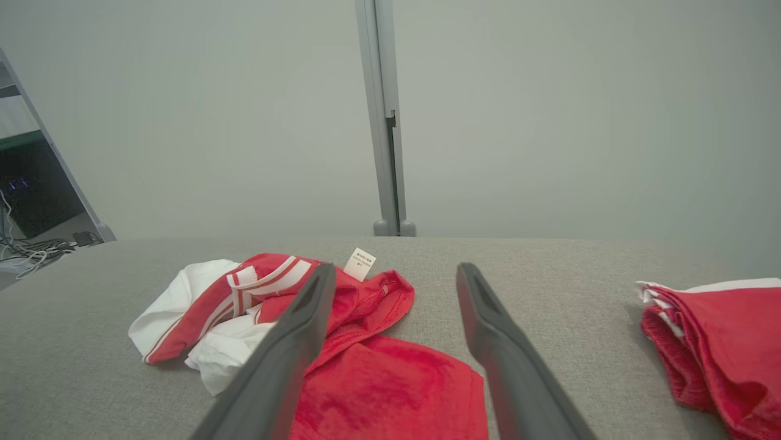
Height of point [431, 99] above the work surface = 175 mm
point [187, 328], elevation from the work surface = 38 mm
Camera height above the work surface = 205 mm
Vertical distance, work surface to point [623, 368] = 0 mm
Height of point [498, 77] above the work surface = 204 mm
